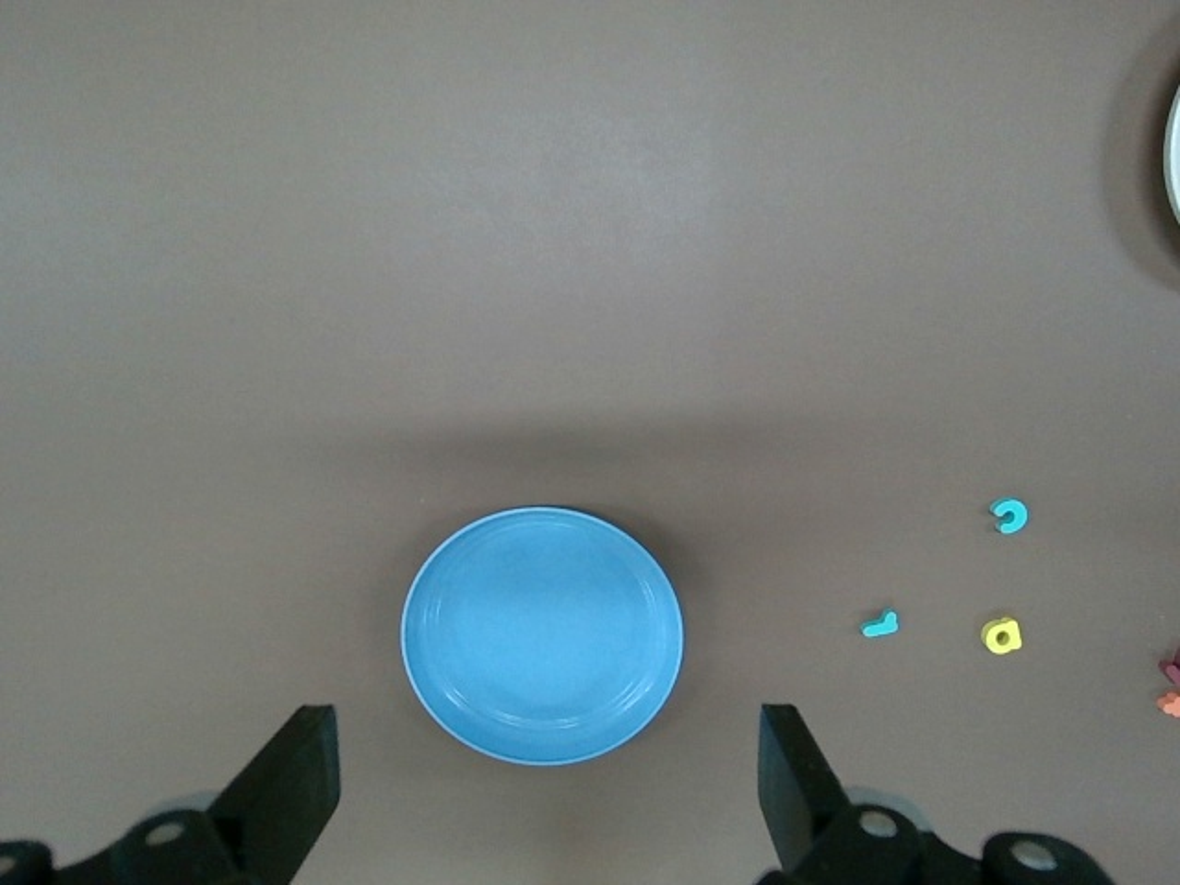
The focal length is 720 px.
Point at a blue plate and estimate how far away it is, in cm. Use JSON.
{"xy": [542, 631], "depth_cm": 51.9}
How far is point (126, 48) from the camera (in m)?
0.439
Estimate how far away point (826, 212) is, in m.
0.463
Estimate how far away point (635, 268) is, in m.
0.470
